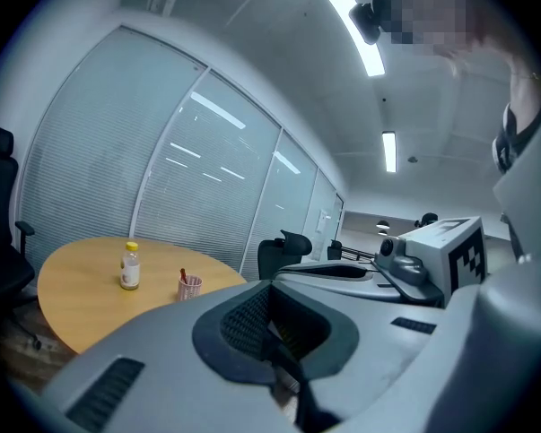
nearer the camera, point (230,224) or point (177,222):
point (177,222)
lens-to-point (182,215) distance (m):
1.05
camera-to-point (233,264) distance (m):
1.48
point (280,150) depth (m):
1.68
line length point (256,113) to point (182,215) (m):
1.35
point (177,222) ↔ point (197,228) distance (m):
0.19
